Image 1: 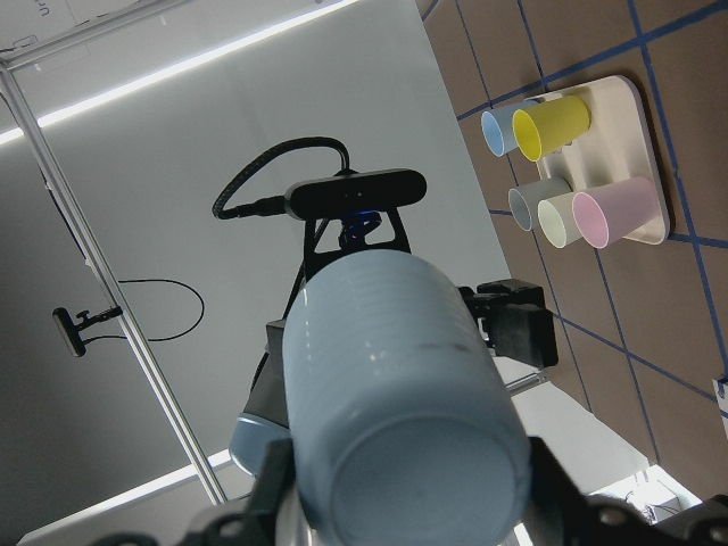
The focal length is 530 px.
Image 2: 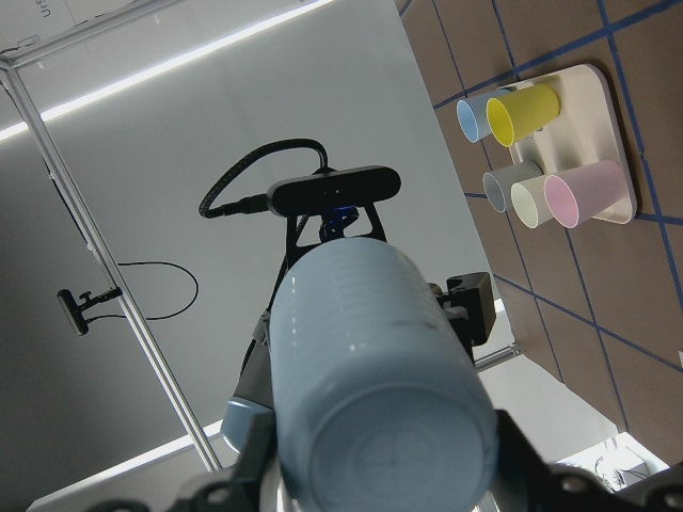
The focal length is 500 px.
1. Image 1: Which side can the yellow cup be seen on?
right
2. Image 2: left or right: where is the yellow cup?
right
